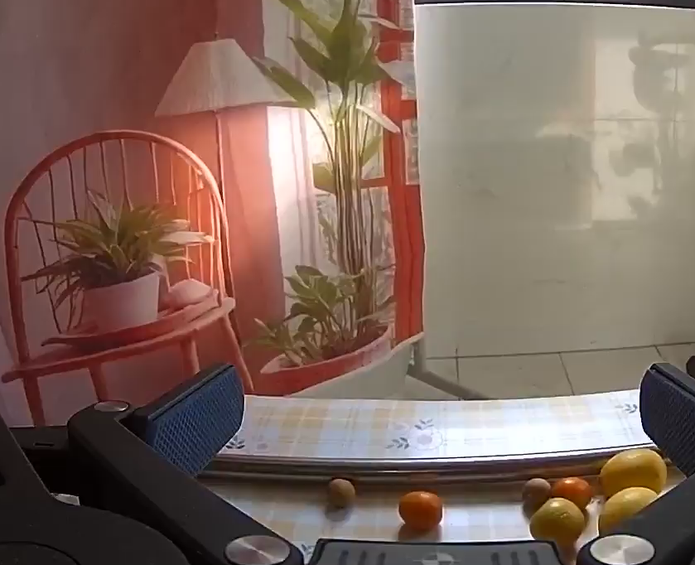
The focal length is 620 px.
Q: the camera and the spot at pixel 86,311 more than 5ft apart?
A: no
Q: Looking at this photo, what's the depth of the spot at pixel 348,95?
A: It's about 4.0ft away.
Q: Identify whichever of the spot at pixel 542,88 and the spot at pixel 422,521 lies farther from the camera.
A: The farther one is the spot at pixel 542,88.
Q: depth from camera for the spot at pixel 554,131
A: Approximately 4.9ft.
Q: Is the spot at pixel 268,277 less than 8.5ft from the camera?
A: yes
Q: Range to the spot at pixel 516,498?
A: It's roughly 1.9ft from the lens.
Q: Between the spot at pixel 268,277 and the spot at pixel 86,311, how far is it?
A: approx 1.2ft
